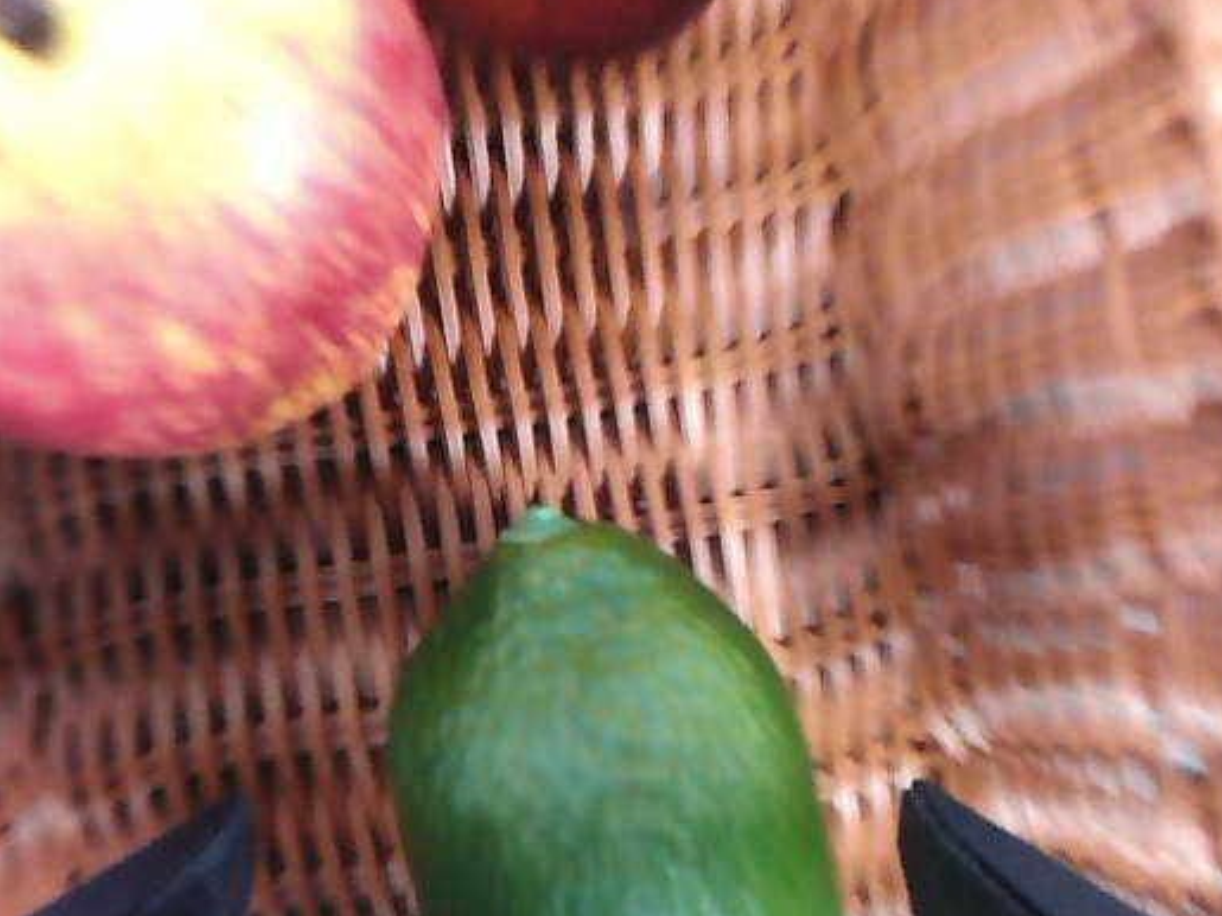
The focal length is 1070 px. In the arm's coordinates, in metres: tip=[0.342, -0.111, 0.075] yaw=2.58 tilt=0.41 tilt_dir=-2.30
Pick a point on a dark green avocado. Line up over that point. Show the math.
Dark green avocado: at (625, 843)
Spot straight below the gripper: (591, 818)
Error right in the image ≈ 0.003 m
Error up in the image ≈ -0.001 m
Image right, in the arm's axes = (cos(yaw), sin(yaw)) = (cos(2.58), sin(2.58)) = (-0.846, 0.533)
Image up, in the arm's axes = (-sin(yaw), cos(yaw)) = (-0.533, -0.846)
Move = error right · image right + error up · image up = 0.003 · (-0.846, 0.533) + (-0.001) · (-0.533, -0.846) = (-0.002, 0.002) m
Goal = tip + move = (0.342, -0.111) + (-0.002, 0.002) = (0.340, -0.109) m
Distance to move = √((-0.002)² + 0.002²) = 0.003 m
Lined up before moving (within 0.02 m)? 0.003 < 0.02, so yes
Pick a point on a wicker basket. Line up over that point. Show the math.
Wicker basket: at (803, 392)
Spot straight below the gripper: (591, 818)
Error right in the image ≈ 0.037 m
Error up in the image ≈ 0.058 m
Image right, in the arm's axes = (cos(yaw), sin(yaw)) = (cos(2.58), sin(2.58)) = (-0.846, 0.533)
Image up, in the arm's axes = (-sin(yaw), cos(yaw)) = (-0.533, -0.846)
Move = error right · image right + error up · image up = 0.037 · (-0.846, 0.533) + 0.058 · (-0.533, -0.846) = (-0.062, -0.029) m
Goal = tip + move = (0.342, -0.111) + (-0.062, -0.029) = (0.280, -0.140) m
Distance to move = √((-0.062)² + (-0.029)²) = 0.068 m
Lined up before moving (within 0.02 m)? 0.068 ≥ 0.02, so no
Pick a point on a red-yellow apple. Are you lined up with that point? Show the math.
Red-yellow apple: at (115, 202)
Spot straight below the gripper: (591, 818)
Error right in the image ≈ -0.045 m
Error up in the image ≈ 0.060 m
Image right, in the arm's axes = (cos(yaw), sin(yaw)) = (cos(2.58), sin(2.58)) = (-0.846, 0.533)
Image up, in the arm's axes = (-sin(yaw), cos(yaw)) = (-0.533, -0.846)
Move = error right · image right + error up · image up = -0.045 · (-0.846, 0.533) + 0.060 · (-0.533, -0.846) = (0.006, -0.075) m
Goal = tip + move = (0.342, -0.111) + (0.006, -0.075) = (0.348, -0.186) m
Distance to move = √(0.006² + (-0.075)²) = 0.075 m
Lined up (within 0.02 m)? 0.075 ≥ 0.02, so no
